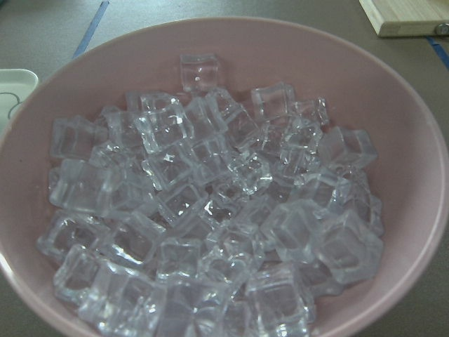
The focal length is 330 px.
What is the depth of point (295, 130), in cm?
20.4
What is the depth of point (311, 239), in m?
0.147
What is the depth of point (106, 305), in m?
0.111
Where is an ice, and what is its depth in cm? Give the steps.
Pixel: (200, 67)
Edges: (198, 54), (200, 91)
Size in the image = sqrt((200 - 198)^2 + (91 - 54)^2) = 37 px
True size: about 2.4 cm
Depth = focal length * true size / size in the image = 330 * 2.4 / 37 = 21.4 cm
